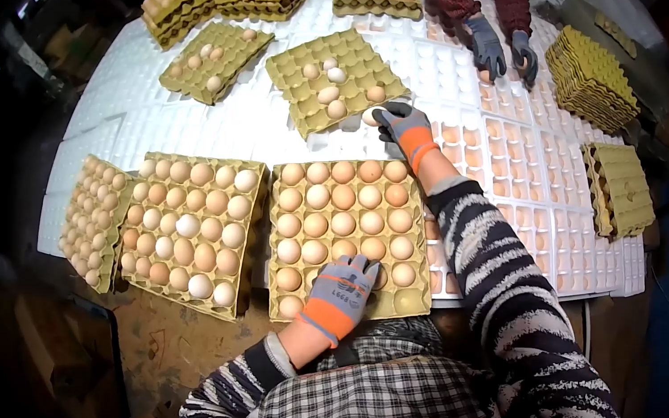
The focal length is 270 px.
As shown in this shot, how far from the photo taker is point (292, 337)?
0.33 metres

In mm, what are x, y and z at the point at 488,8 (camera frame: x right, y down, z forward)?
(589, -855, 770)

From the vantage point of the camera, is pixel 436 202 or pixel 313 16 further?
pixel 313 16

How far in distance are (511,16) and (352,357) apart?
40.49 inches

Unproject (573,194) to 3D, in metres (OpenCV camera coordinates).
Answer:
(0.676, -0.054, 0.563)

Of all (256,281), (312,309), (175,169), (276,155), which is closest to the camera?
(312,309)

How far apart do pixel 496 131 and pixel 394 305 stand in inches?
21.29

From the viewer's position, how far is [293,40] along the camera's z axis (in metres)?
0.72

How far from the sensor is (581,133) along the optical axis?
0.62m

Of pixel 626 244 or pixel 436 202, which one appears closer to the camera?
pixel 436 202

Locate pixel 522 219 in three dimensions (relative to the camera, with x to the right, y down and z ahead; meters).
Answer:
(0.468, 0.021, 0.569)

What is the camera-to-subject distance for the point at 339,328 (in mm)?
335

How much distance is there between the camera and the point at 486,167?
1.897ft

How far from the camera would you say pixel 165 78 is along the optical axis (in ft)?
2.16

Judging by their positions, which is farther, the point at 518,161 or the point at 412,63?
the point at 412,63

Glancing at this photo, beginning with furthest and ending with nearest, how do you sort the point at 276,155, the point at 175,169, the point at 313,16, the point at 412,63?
the point at 313,16 > the point at 412,63 > the point at 276,155 > the point at 175,169

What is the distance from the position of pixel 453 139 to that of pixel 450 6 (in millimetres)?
400

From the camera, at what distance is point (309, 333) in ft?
1.07

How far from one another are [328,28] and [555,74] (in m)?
0.79

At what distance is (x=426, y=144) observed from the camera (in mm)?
405

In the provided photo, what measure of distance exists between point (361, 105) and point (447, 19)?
56.3 cm

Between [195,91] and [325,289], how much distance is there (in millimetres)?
639

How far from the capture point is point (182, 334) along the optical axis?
1.25 m
